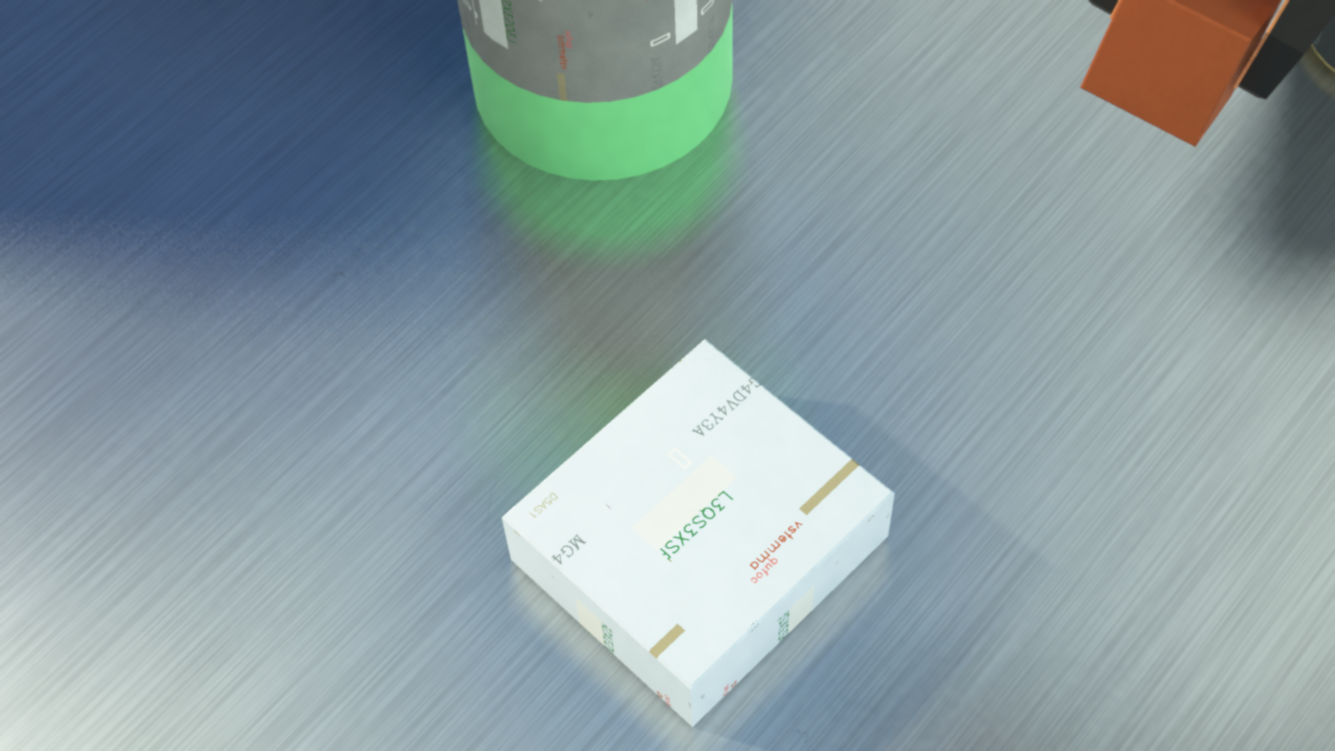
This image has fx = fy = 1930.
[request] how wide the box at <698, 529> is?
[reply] Approximately 85 mm.
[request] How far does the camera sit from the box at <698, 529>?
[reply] Approximately 534 mm.
